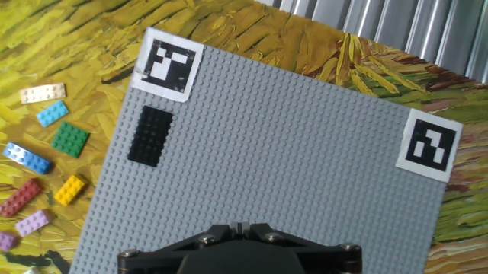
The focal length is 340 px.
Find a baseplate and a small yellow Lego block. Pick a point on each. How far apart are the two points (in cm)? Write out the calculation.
Baseplate: at (282, 148), depth ≈ 38.2 cm
Small yellow Lego block: at (73, 186), depth ≈ 38.0 cm
Offset in the image plane ≈ 23.3 cm
Depth offset = 38.2 - 38.0 = 0.2 cm
Total distance = √(offset in the image plane² + depth offset²) = √(23.3² + 0.2²) = 23.3 cm
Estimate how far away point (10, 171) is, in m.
0.384
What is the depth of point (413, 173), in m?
0.378
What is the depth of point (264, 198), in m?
0.379
